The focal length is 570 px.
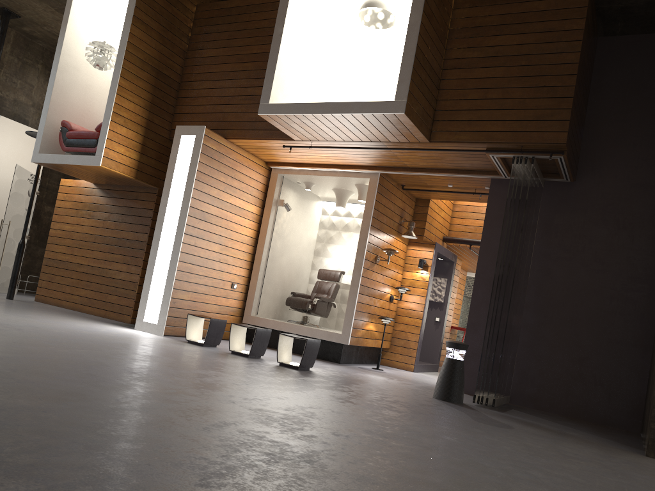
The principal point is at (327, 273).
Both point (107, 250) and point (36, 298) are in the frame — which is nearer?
point (107, 250)

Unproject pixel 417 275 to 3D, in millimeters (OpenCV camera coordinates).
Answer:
(1594, 25, 10046)

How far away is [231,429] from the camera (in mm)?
3193

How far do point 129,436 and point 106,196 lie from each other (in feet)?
25.7

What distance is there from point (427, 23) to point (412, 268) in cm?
455

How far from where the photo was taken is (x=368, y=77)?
336 inches

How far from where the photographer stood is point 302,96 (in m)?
7.79

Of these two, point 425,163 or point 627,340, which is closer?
point 627,340

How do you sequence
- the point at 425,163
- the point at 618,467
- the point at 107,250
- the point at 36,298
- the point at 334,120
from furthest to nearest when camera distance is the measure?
the point at 36,298
the point at 107,250
the point at 425,163
the point at 334,120
the point at 618,467

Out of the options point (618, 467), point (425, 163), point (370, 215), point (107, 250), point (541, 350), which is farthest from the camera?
point (107, 250)

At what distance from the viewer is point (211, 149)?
27.5 feet

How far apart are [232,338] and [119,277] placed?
2949mm

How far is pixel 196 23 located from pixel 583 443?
8.30 meters

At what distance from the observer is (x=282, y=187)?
9802mm

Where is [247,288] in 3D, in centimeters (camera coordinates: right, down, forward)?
(-135, 25, 961)

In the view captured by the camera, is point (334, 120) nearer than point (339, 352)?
Yes

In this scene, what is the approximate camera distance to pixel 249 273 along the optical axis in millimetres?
9589

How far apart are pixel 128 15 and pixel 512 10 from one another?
538 centimetres

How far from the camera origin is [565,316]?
7.36m

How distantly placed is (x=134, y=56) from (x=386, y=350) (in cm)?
627

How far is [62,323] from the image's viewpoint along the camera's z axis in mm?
7259

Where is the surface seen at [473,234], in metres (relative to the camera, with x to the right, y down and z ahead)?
(2.87, -0.78, 11.11)

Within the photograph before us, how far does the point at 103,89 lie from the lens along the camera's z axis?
9715 millimetres
